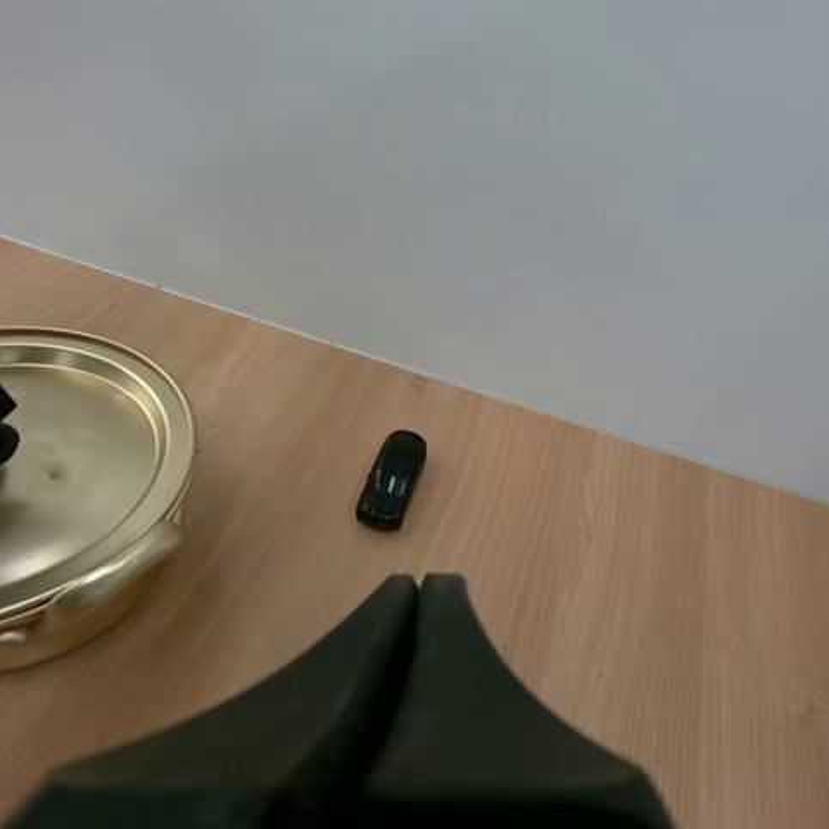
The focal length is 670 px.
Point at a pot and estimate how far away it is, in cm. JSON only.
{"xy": [73, 493], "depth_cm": 28.1}
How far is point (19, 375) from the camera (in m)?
0.321
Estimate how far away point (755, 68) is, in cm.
31.3
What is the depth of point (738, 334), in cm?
40.6
